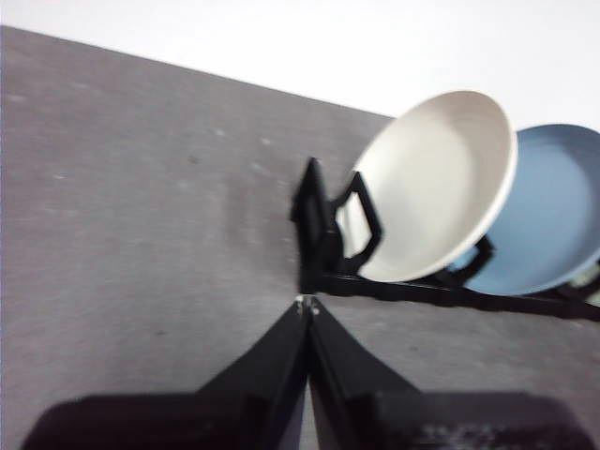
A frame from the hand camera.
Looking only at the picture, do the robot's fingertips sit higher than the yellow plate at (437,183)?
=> No.
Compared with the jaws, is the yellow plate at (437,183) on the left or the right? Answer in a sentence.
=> To line up with the yellow plate at (437,183), the gripper must shift right.
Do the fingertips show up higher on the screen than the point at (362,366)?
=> Yes.
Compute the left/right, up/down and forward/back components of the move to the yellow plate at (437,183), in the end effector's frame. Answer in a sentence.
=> The TCP reaches the yellow plate at (437,183) after a tool-frame translation of 0.126 m right, 0.035 m down and 0.288 m forward.
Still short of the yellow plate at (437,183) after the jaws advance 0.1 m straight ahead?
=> Yes.
